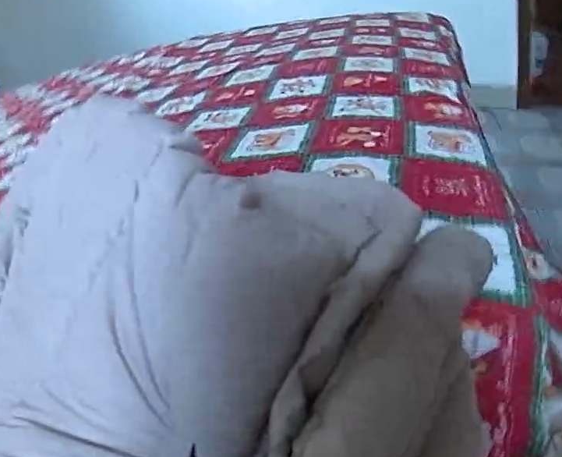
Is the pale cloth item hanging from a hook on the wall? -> No.
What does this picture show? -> A pale, bulky piece of cloth is in front of a bed covered with a red, white and green patterned bedspread, with a pale wall and tiled floor behind.
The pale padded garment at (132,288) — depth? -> 127mm from the camera.
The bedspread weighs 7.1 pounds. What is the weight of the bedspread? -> The bedspread weighs 7.1 pounds.
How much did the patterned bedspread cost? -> Can't tell from the photo.
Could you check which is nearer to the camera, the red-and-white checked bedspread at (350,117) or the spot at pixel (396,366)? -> The spot at pixel (396,366) sits closer.
